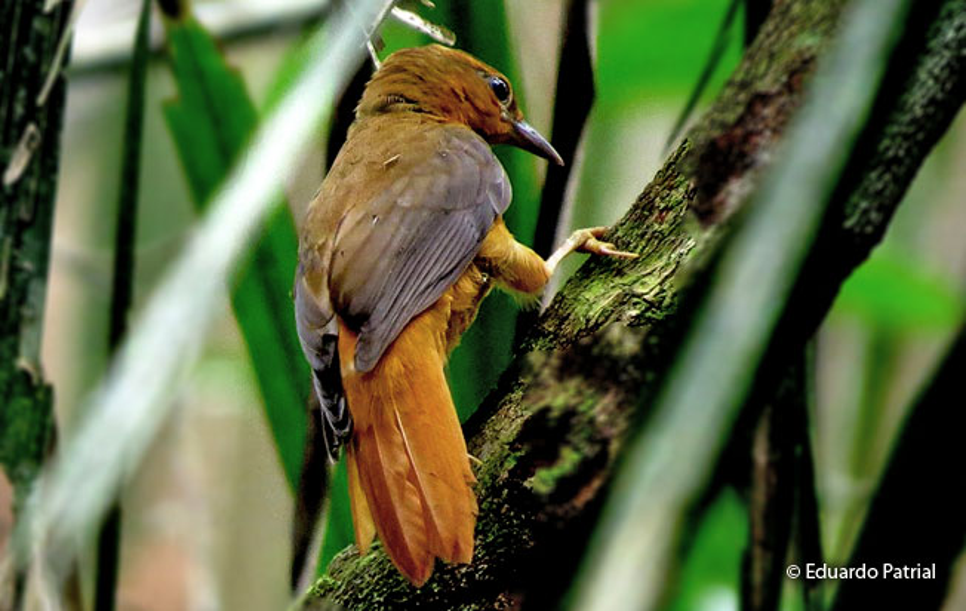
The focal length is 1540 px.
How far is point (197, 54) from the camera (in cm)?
60.9
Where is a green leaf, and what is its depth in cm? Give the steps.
Pixel: (276, 248)
Endpoints: (187, 21), (294, 488)
Apparent size = sqrt((294 - 187)^2 + (488 - 21)^2) = 479 px
Actual size: about 16.9 cm
Depth = focal length * actual size / apparent size = 1540 * 16.9 / 479 = 54.3 cm
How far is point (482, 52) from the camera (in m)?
0.497
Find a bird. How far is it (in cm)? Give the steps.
Pixel: (414, 289)
Endpoints: (391, 561), (436, 45)
Apparent size = sqrt((436 - 391)^2 + (561 - 45)^2) = 518 px
Actual size: about 16.0 cm
Depth = focal length * actual size / apparent size = 1540 * 16.0 / 518 = 47.6 cm
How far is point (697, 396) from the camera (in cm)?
30.0
